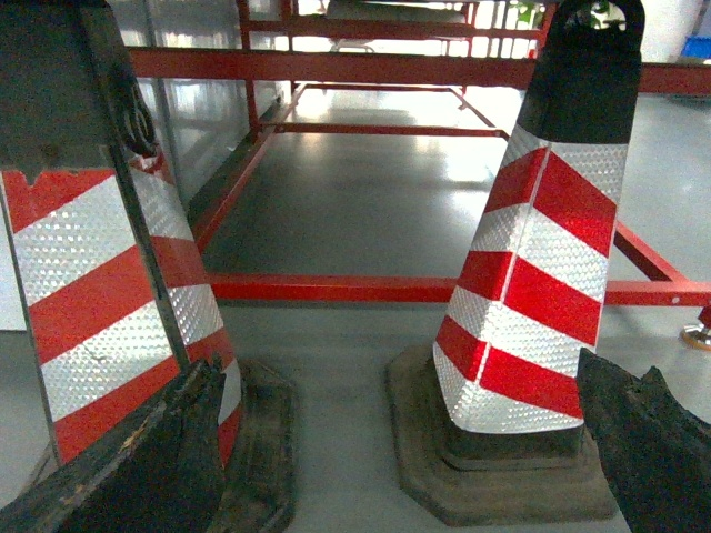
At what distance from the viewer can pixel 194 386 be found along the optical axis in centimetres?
8.7

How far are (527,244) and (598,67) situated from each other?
0.201m

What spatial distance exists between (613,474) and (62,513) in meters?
0.113

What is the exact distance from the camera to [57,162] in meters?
0.392

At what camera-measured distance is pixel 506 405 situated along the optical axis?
636mm

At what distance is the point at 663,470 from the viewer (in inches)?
3.01

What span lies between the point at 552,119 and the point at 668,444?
19.05 inches

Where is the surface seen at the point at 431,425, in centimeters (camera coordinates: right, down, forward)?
(10.6, 25.3, 74.6)

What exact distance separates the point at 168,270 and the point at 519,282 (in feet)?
1.336

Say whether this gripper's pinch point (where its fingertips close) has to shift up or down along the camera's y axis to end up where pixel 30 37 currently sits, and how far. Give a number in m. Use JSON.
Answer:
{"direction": "up", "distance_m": 0.212}

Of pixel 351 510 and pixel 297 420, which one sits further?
pixel 297 420

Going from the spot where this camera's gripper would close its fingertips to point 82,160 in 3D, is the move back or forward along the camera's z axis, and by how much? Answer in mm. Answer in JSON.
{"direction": "forward", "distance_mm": 294}

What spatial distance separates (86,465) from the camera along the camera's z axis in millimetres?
79

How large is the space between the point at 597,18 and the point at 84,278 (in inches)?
23.02

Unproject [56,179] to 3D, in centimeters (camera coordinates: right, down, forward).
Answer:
(-27.8, -8.5, 39.7)

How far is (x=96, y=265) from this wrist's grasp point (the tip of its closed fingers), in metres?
0.429

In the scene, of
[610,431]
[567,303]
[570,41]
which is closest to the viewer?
[610,431]

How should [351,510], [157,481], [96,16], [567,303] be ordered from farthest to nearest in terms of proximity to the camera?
1. [351,510]
2. [567,303]
3. [96,16]
4. [157,481]

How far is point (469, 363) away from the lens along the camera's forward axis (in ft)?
2.065

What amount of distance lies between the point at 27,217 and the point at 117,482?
442 millimetres

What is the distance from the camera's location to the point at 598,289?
57.0 centimetres

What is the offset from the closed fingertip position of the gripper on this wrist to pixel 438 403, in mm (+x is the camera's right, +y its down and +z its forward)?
(109, 193, 648)

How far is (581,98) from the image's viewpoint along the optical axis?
476 mm

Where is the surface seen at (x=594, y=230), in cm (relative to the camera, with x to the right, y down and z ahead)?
(27.2, -5.3, 53.7)

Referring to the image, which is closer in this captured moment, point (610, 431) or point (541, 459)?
point (610, 431)

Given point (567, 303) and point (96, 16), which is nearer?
point (96, 16)

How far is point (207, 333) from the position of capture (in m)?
0.566
